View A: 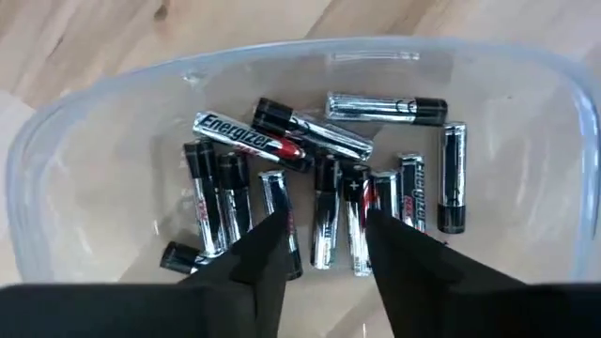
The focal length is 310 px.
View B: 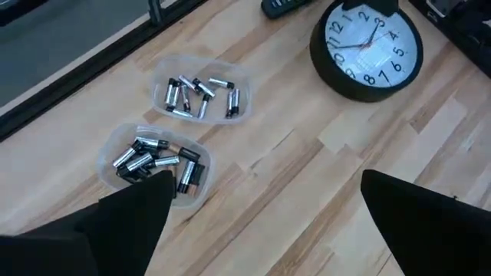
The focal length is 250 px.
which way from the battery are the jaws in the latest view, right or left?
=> right
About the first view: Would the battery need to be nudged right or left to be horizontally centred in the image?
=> left
